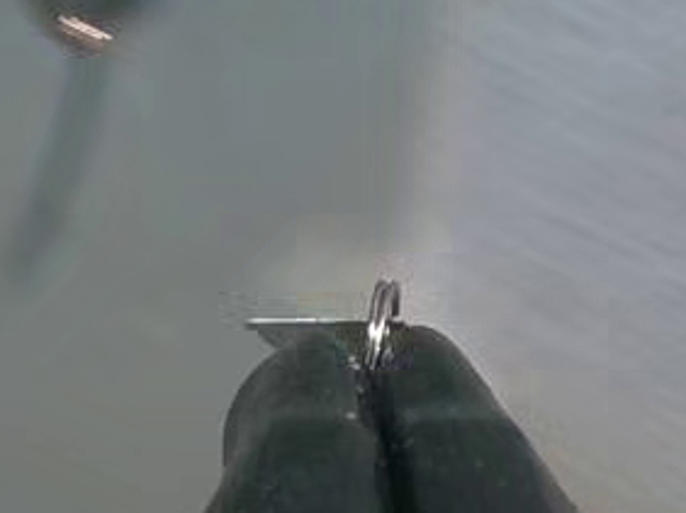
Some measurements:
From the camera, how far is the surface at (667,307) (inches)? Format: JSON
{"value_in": 5.6}
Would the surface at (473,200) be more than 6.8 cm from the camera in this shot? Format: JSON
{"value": true}
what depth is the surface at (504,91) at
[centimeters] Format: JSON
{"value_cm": 14.4}
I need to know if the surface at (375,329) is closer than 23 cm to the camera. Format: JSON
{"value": true}
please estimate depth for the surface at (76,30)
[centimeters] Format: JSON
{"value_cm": 16.9}
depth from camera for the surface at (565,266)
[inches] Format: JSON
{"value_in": 5.7}
